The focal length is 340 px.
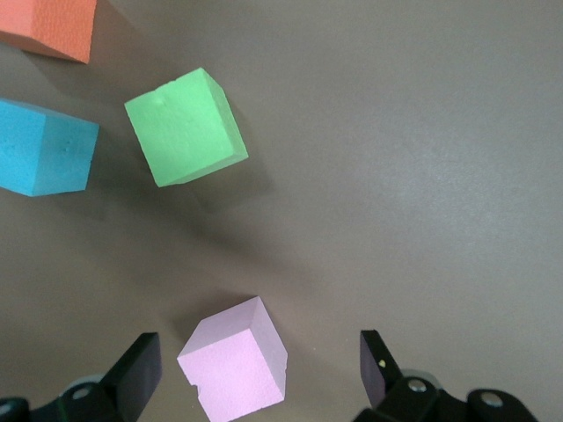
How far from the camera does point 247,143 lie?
280 mm

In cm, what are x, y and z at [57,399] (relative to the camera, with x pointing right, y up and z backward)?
(-6.7, -5.6, -10.1)

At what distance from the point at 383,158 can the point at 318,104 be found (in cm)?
6.8

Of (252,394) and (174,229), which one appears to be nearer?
(252,394)

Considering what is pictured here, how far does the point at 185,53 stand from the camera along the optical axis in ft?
0.897

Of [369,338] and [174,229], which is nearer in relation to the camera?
[369,338]

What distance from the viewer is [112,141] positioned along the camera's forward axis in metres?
0.286

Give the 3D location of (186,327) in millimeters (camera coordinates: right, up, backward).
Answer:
(-87, -103, -303)

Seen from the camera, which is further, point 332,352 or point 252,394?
point 332,352

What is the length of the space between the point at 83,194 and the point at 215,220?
120 millimetres

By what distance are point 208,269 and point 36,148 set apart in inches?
6.08

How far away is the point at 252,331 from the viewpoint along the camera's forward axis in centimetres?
23.8

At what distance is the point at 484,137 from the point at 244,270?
22.2 cm

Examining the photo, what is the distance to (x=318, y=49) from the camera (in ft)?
0.875

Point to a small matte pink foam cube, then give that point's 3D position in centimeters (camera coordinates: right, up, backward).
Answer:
(233,367), at (-3.5, -10.9, -23.8)

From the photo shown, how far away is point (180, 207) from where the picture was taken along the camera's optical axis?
0.290 meters

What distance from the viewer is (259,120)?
27.7 centimetres

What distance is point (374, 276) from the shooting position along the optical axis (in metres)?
0.286
